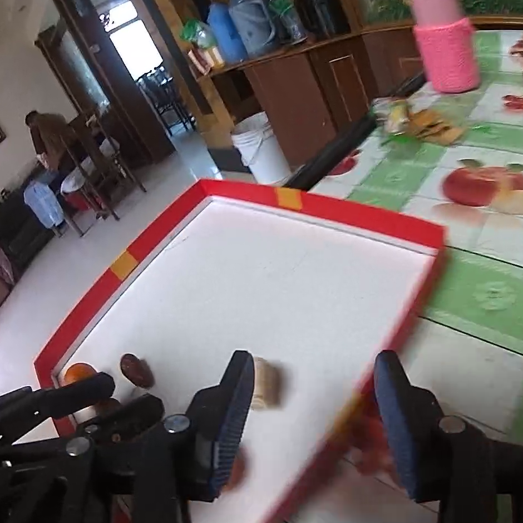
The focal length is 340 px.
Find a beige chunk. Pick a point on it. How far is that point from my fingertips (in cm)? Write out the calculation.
Where the fingertips would meet: at (314, 369), depth ≈ 12.9 cm
Beige chunk: at (267, 383), depth ≈ 17.9 cm
Ahead = object depth − fingertip depth = 17.9 − 12.9 = 5.0 cm
Right of the fingertips ≈ -2.5 cm
Down from the fingertips ≈ 2.3 cm
Straight-line distance = √(ahead² + right² + down²) = √(5.0² + (-2.5)² + 2.3²) = 6.0 cm
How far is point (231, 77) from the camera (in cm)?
177.7
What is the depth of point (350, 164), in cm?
34.4
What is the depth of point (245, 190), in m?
0.308
